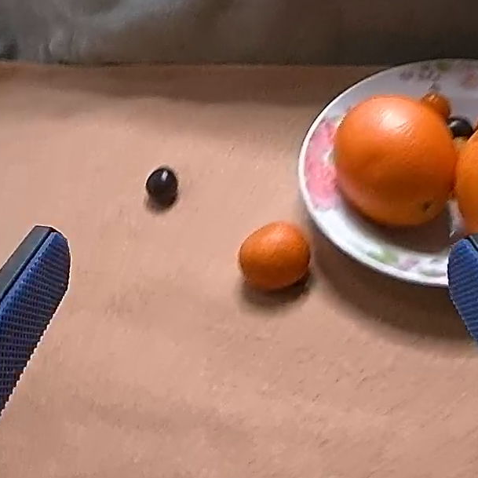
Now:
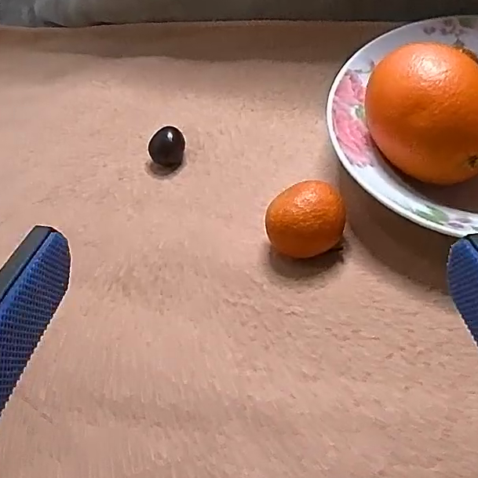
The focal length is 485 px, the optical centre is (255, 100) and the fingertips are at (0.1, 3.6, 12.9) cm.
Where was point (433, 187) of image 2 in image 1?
[390, 229]
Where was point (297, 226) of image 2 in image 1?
[263, 263]
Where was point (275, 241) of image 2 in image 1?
[247, 275]
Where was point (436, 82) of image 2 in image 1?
[391, 135]
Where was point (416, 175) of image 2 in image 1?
[375, 218]
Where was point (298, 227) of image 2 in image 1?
[264, 264]
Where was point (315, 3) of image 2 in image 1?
[302, 49]
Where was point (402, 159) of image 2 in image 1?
[362, 204]
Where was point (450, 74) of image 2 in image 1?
[405, 129]
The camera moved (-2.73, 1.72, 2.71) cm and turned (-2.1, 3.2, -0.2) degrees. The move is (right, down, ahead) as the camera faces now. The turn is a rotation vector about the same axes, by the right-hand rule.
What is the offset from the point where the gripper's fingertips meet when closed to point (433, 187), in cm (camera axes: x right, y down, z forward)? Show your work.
In image 1: (390, 229)
Lens distortion: noticeable, but triangulation still works here
Without the rotation = (390, 229) rotated by (2.1, -3.2, 0.2) degrees = (360, 209)
Disparity in x = 360 - 433 = -73 px
Pixels from centre = 360 - 255 = 105 px
Depth = (focal length · move right - pixels from centre · move ahead) / disparity = (485 · (-2.73) - 105 · 2.71) / (-73) = (-1324.05 - 284.55) / (-73) = -1608.6 / (-73) = 22.0 cm
Right of the camera ≈ 8.6 cm
Down from the camera ≈ 4.2 cm
From the fingertips = (right, down, depth) - fingertips = (8.6, 4.2, 22.0) - (0.1, 3.6, 12.9) = (8.5, 0.6, 9.1) cm
Is that point where the fingertips would close? no
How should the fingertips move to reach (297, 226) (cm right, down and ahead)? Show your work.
In image 1: (263, 263)
Lens distortion: small
Without the rotation = (263, 263) rotated by (2.1, -3.2, 0.2) degrees = (235, 244)
Disparity in x = 235 - 297 = -62 px
Pixels from centre = 235 - 255 = -20 px
Depth = (focal length · move right - pixels from centre · move ahead) / disparity = (485 · (-2.73) - (-20) · 2.71) / (-62) = (-1324.05 - (-54.2)) / (-62) = -1269.85 / (-62) = 20.5 cm
Right of the camera ≈ 1.8 cm
Down from the camera ≈ 5.5 cm
From the fingertips = (right, down, depth) - fingertips = (1.8, 5.5, 20.5) - (0.1, 3.6, 12.9) = (1.7, 1.9, 7.6) cm
Is that point where the fingertips would close? no
